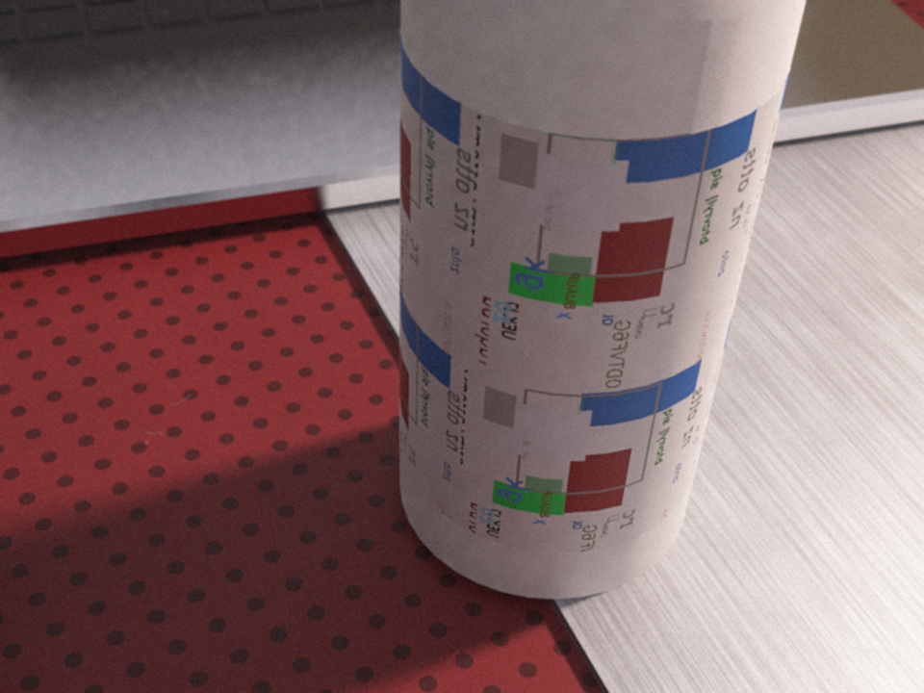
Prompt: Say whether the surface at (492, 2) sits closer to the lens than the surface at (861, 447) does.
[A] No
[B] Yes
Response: B

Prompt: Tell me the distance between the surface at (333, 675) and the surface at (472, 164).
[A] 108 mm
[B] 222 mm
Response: A

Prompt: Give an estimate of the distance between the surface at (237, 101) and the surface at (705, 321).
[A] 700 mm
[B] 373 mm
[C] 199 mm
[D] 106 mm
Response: C

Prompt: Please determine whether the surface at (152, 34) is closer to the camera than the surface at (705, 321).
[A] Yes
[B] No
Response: B

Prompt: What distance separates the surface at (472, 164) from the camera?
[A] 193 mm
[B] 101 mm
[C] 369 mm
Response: A

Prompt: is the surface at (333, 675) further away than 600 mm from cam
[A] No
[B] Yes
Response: A

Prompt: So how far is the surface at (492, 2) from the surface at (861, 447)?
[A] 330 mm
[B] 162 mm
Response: B

